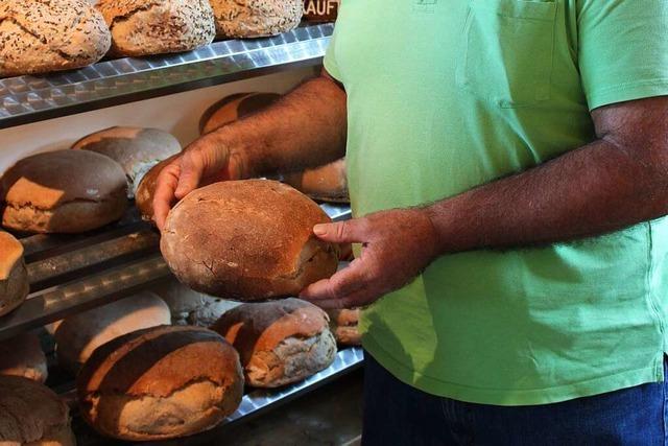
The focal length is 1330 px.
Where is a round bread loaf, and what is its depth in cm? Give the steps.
Pixel: (247, 240)
Edges: (162, 236), (335, 247)
Size in pixels = √((335 − 162)² + (247 − 236)²) = 173 px
True size ≈ 23.5 cm
Depth = focal length × true size / size in pixels = 1330 × 23.5 / 173 = 180.7 cm
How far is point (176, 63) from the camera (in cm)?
227.5
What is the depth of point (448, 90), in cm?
179.5
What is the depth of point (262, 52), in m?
2.40
